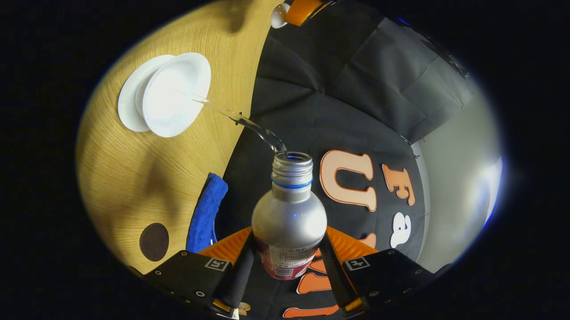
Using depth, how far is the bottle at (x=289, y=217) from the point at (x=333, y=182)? Around 49.1 centimeters.
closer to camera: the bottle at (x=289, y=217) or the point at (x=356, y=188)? The bottle at (x=289, y=217) is nearer the lens.
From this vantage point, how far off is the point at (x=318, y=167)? Somewhere near 56.6 centimeters.
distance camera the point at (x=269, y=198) Close to 9.4 centimeters.
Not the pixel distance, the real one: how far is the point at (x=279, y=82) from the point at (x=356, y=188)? approx 71.4 centimeters
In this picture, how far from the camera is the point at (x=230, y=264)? About 6.4 centimeters.
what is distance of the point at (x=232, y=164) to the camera Roughly 52.2 centimeters from the viewpoint.
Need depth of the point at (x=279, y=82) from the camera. Maybe 67.2 centimeters.
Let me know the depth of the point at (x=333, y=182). The point at (x=333, y=182) sits about 54.1 centimeters away.
